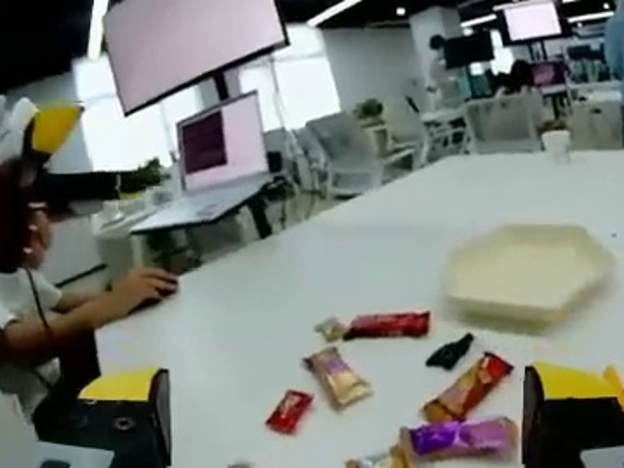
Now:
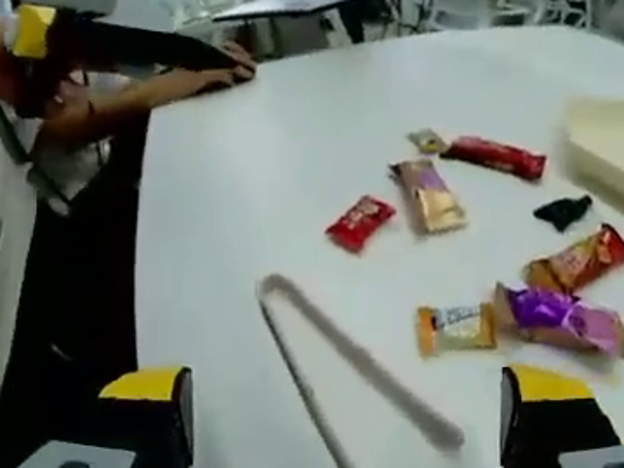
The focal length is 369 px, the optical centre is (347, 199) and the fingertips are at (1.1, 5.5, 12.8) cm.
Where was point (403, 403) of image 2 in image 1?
out of view
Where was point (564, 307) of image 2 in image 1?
[452, 430]
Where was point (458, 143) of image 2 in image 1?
[355, 324]
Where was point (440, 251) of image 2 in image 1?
[354, 417]
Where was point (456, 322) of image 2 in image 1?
[373, 464]
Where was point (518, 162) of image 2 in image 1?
[406, 325]
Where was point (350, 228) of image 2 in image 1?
[282, 418]
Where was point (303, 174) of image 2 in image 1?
[237, 379]
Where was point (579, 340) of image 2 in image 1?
[471, 448]
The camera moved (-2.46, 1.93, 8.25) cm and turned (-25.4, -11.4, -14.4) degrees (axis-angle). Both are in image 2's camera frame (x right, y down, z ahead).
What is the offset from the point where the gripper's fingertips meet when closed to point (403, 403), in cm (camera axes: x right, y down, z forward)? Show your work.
Match in image 1: out of view, so can't triangulate
Depth: about 15.4 cm
Right of the camera: about 2.6 cm
Down from the camera: about 9.6 cm
From the fingertips = (right, down, depth) - fingertips = (2.6, 9.6, 15.4) - (1.1, 5.5, 12.8) = (1.5, 4.1, 2.6) cm
Between the fingers? no
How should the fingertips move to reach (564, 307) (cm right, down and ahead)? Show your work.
Match in image 1: (452, 430)
Lens distortion: too large to triangulate
Depth: about 16.3 cm
Right of the camera: about 11.3 cm
Down from the camera: about 5.6 cm
From the fingertips = (right, down, depth) - fingertips = (11.3, 5.6, 16.3) - (1.1, 5.5, 12.8) = (10.2, 0.1, 3.5) cm
Between the fingers? no
